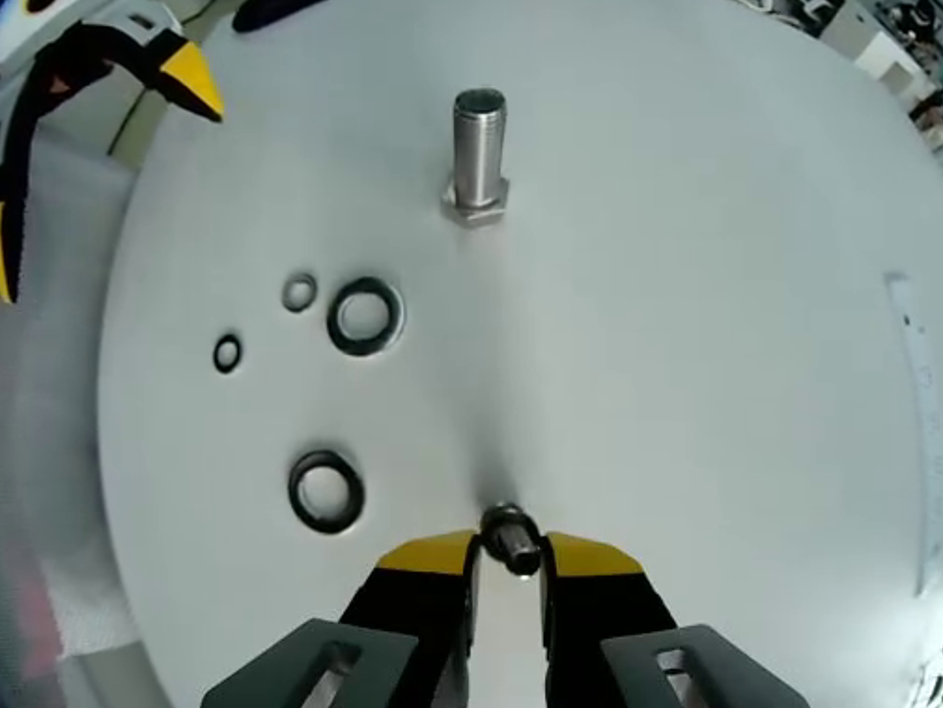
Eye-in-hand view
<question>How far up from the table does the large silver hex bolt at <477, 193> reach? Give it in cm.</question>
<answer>6.6</answer>
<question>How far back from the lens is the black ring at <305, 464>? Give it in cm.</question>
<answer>14.9</answer>
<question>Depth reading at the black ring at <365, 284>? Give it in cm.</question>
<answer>16.7</answer>
